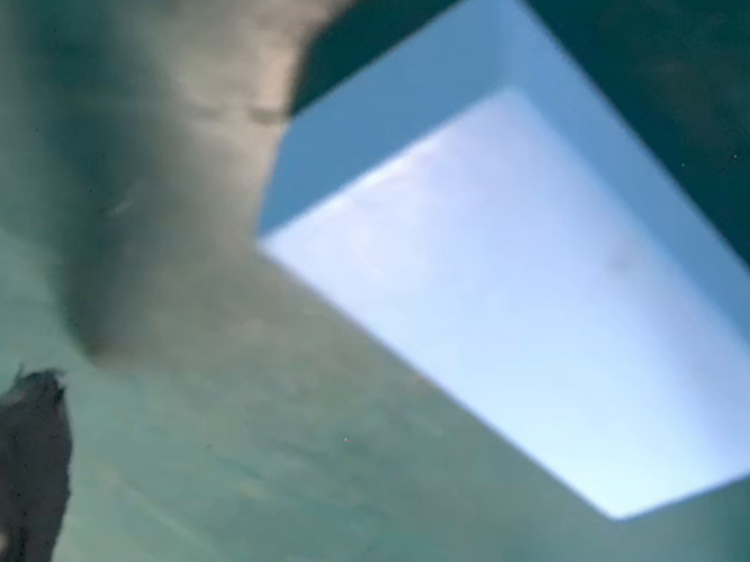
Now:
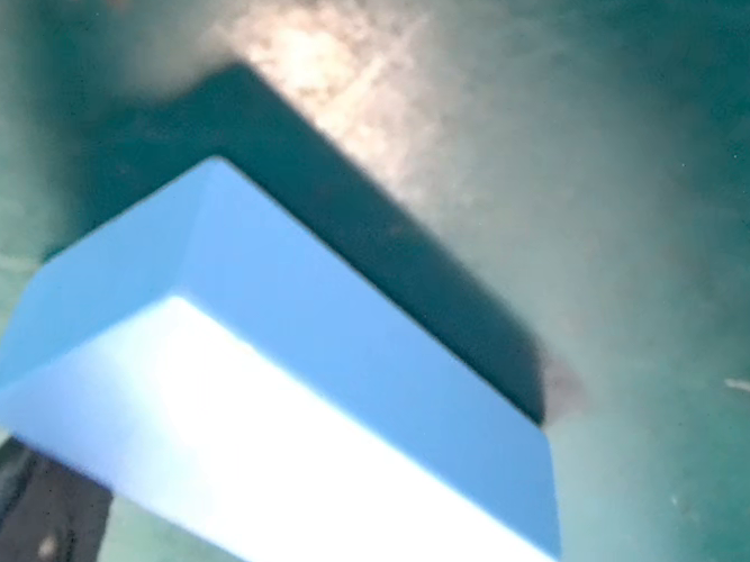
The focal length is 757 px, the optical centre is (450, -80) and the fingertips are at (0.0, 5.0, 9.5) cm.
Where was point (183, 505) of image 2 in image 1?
[445, 359]
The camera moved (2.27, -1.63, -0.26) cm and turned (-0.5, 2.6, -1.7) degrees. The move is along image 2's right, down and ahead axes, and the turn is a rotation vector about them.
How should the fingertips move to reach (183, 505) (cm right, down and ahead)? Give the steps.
In image 1: (445, 359)
Lens distortion: small
Without the rotation = (445, 359) rotated by (0.5, -2.6, 1.7) degrees = (398, 350)
Parallax in x = 398 - 183 = 215 px
Pixels from centre = 398 - 450 = -52 px
Depth = (focal length × move right - pixels from centre × move ahead) / parallax = (757 × 2.27 - (-52) × (-0.26)) / 215 = (1718.39 - 13.52) / 215 = 1704.87 / 215 = 7.9 cm
Right of the camera ≈ -2.8 cm
Down from the camera ≈ 5.8 cm
From the fingertips = (right, down, depth) - fingertips = (-2.8, 5.8, 7.9) - (0.0, 5.0, 9.5) = (-2.8, 0.8, -1.6) cm
Is that point where the fingertips would close? maybe
